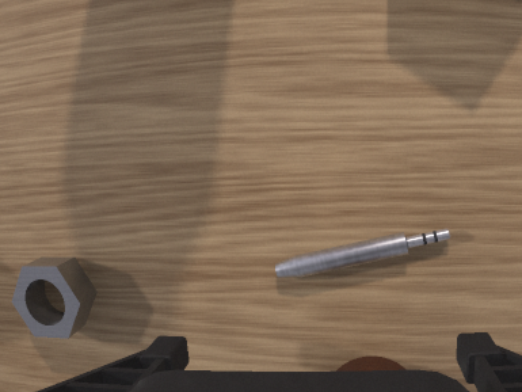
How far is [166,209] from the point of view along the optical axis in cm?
18.1

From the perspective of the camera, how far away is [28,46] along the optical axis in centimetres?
18.2

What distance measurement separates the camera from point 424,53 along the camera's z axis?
0.522 feet

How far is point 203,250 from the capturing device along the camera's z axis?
181mm

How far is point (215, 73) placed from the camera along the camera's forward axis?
172 millimetres
